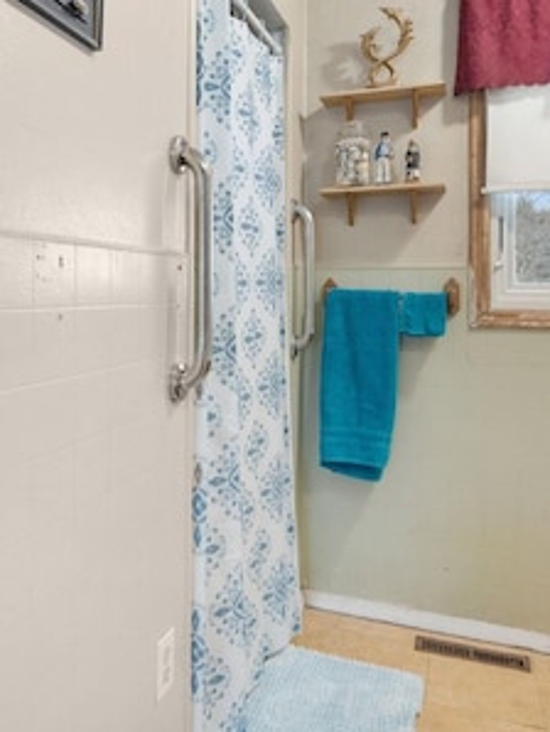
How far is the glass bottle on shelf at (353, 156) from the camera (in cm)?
223.6
